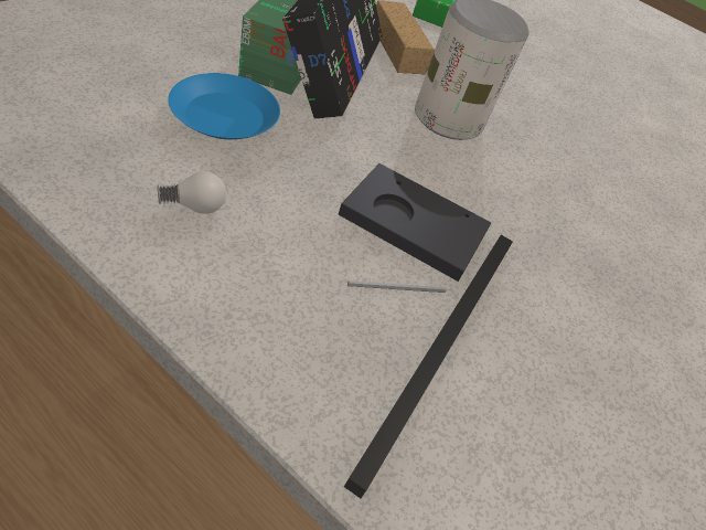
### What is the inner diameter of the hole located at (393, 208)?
3.4 cm

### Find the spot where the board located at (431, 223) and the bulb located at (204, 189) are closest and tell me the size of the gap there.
8.7 cm

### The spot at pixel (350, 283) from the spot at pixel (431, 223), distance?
9.2 cm

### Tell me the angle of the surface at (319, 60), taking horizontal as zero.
90 degrees

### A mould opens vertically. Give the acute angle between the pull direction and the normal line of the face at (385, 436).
0 degrees

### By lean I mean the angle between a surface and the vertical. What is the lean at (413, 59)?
0 degrees

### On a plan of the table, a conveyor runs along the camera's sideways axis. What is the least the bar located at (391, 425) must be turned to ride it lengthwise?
59 degrees

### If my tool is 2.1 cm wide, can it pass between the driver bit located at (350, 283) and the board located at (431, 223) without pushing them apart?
No

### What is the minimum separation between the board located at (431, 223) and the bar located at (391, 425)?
0.8 cm

